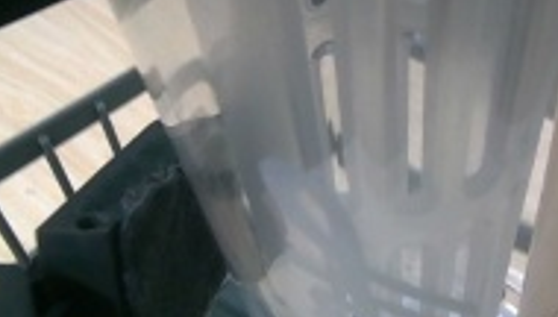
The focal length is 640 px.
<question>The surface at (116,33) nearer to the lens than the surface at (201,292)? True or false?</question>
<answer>False.</answer>
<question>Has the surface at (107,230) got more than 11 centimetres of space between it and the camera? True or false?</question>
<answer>False.</answer>
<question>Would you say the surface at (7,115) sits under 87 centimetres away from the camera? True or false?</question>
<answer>True.</answer>
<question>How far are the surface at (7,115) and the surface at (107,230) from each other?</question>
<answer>Approx. 34.8 centimetres.</answer>
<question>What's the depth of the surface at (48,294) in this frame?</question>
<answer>Approx. 7.2 centimetres.</answer>
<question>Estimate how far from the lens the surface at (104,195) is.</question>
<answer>Approx. 7.6 centimetres.</answer>
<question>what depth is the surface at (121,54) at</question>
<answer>Approx. 42.6 centimetres.</answer>
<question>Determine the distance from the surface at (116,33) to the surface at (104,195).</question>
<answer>Approx. 38.8 centimetres.</answer>
